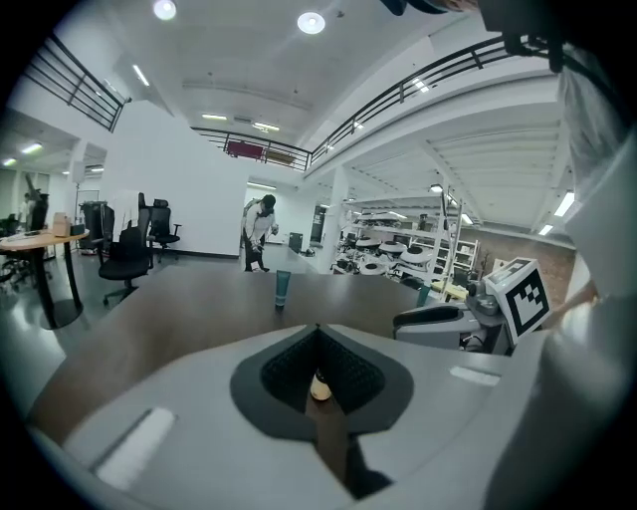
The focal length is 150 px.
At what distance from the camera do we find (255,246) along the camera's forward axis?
2.110m

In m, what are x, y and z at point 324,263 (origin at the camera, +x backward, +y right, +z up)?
(-3.107, 0.150, -0.222)

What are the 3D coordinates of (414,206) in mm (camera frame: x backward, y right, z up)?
(-1953, 1432, 683)

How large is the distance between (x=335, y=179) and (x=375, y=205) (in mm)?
1007

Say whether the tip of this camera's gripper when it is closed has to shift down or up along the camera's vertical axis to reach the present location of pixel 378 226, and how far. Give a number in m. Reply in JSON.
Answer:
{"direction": "up", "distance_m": 0.412}

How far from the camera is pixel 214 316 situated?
11.45 inches

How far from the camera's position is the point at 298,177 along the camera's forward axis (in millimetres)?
4782

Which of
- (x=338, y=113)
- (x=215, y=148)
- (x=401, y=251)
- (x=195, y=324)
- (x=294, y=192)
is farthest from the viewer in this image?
(x=294, y=192)

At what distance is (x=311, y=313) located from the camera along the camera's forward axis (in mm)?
399

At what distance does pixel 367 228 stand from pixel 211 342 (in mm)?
2157

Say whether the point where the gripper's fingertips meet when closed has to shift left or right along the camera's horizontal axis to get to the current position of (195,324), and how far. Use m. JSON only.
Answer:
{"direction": "left", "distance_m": 0.263}

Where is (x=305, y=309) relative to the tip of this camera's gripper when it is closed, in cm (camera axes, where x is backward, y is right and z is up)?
(-30.5, -4.4, -10.9)

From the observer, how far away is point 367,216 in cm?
220.5

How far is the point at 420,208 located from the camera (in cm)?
191.9

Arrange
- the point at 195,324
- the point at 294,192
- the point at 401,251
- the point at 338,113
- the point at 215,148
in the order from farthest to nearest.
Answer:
the point at 294,192 > the point at 338,113 > the point at 215,148 > the point at 401,251 > the point at 195,324

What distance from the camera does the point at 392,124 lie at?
1.548 meters

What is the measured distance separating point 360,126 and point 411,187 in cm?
210.4

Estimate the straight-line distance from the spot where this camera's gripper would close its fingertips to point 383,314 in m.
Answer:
0.421

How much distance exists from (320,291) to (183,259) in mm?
3246

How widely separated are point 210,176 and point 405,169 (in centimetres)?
416.2

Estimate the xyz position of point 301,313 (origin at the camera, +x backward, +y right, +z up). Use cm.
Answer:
(-38.8, -4.5, -16.3)

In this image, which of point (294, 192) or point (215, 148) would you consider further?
point (294, 192)

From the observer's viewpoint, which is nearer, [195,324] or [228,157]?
[195,324]

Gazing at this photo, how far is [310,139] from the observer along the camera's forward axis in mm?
5727

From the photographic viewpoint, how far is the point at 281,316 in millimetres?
358

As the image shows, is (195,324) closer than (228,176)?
Yes

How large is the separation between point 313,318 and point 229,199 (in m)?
3.451
